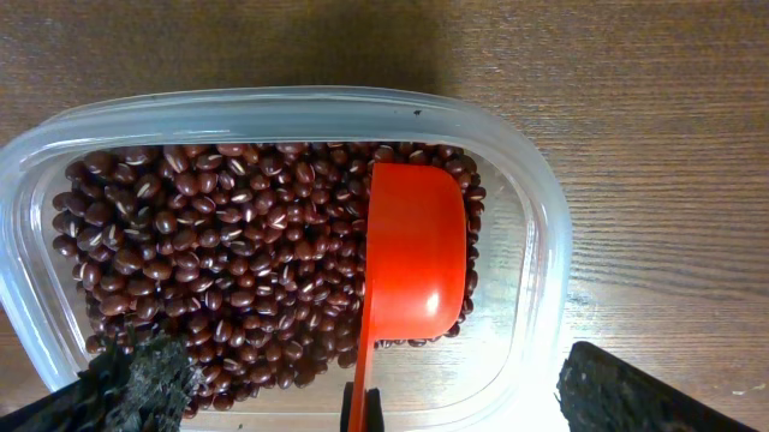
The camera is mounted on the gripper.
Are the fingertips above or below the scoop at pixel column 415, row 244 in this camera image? below
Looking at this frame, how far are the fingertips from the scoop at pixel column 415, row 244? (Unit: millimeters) ~33mm
